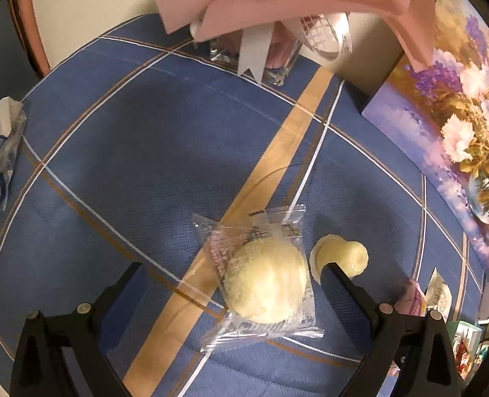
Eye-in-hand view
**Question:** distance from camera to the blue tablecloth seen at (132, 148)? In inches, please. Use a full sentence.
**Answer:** Measured from the camera, the blue tablecloth seen at (132, 148) is 6.6 inches away.

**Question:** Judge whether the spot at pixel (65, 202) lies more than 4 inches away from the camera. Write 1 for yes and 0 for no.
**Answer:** 1

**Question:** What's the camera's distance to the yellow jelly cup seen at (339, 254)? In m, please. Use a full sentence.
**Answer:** From the lens, the yellow jelly cup seen at (339, 254) is about 0.140 meters away.

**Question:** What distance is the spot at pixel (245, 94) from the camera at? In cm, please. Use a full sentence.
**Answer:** The camera is separated from the spot at pixel (245, 94) by 21.8 centimeters.

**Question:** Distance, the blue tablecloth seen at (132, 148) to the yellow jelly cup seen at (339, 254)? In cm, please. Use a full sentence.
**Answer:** The vector from the blue tablecloth seen at (132, 148) to the yellow jelly cup seen at (339, 254) has a length of 19.5 centimeters.

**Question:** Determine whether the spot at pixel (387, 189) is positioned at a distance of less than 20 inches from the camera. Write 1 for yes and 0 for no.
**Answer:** 1

